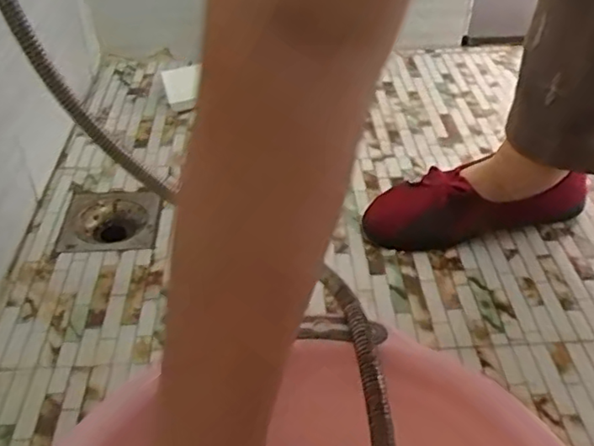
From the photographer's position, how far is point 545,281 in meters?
0.590

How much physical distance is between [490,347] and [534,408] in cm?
6.2

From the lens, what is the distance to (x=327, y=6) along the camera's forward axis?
8.42 inches

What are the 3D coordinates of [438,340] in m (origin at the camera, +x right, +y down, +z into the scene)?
(0.127, 0.105, 0.542)

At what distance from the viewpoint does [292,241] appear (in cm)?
25.5

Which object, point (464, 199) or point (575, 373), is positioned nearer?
point (575, 373)

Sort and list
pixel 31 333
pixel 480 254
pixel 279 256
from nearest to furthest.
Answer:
pixel 279 256
pixel 31 333
pixel 480 254

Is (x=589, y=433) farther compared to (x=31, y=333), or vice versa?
(x=31, y=333)

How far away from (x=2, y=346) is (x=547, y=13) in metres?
0.554

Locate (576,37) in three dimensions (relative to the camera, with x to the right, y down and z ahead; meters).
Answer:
(0.228, -0.151, 0.495)

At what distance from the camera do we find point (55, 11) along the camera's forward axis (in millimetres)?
812

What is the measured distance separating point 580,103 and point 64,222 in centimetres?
53.9

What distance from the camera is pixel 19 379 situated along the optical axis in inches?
20.24

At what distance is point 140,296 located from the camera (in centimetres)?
58.5

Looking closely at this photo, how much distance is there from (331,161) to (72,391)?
0.370 metres

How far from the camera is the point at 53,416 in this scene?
1.615ft

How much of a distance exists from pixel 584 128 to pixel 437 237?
0.168 m

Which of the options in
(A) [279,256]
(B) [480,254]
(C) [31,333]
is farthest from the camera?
(B) [480,254]

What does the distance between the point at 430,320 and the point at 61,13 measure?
0.645 m

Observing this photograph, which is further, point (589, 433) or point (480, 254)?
point (480, 254)

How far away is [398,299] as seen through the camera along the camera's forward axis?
572 mm

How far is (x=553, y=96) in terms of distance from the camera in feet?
1.747

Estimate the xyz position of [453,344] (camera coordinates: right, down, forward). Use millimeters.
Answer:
(140, 109, 544)
